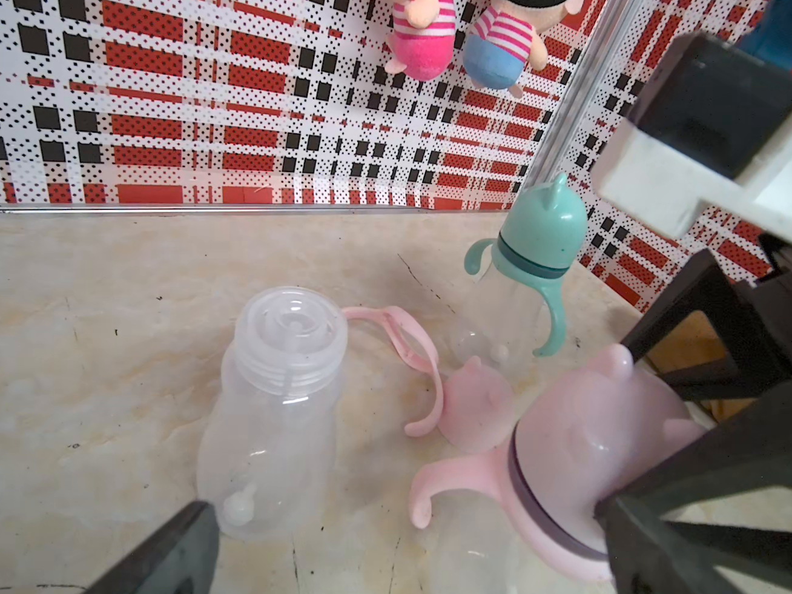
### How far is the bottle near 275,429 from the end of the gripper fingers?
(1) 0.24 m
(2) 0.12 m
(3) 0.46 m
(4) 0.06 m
(2)

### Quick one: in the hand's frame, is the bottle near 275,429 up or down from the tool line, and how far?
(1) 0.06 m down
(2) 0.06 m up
(1)

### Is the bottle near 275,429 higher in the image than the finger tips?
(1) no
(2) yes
(2)

